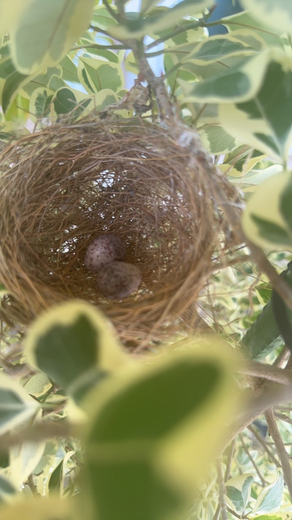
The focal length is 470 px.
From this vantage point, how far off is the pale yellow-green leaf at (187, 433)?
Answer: 11.1cm
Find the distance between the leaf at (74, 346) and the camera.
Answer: 16.3cm
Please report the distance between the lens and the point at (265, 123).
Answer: 19.3cm
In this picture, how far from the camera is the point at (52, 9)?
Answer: 18.1cm
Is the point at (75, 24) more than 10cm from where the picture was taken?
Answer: yes
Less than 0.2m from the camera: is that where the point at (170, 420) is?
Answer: yes
